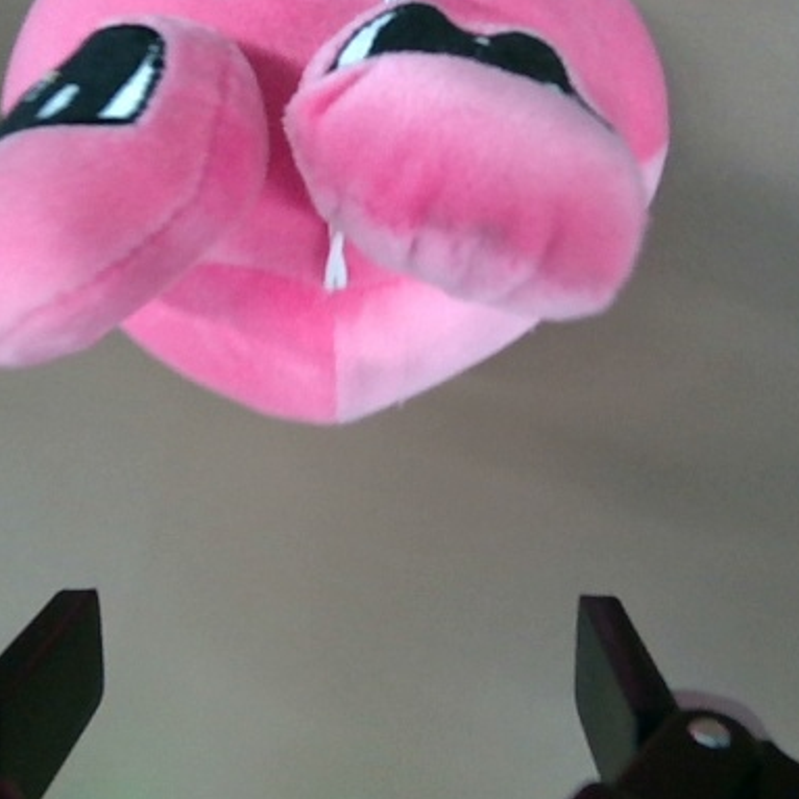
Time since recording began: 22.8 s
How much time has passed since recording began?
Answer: 22.8 seconds have passed since recording began.
Is the toy at x=355, y=316 within a radius of 0.03 m around the gripper fingertips? (Y/N)
Answer: N
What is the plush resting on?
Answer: The plush appears to be on a plain grey-beige surface.
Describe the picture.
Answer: A pink plush toy with black and white patches on its stubby limbs is partly in view against a plain grey-beige surface, with two dark gripper jaws at the bottom.
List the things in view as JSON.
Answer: ["pink plush toy", "white tag", "black gripper jaws", "plain grey-beige surface"]
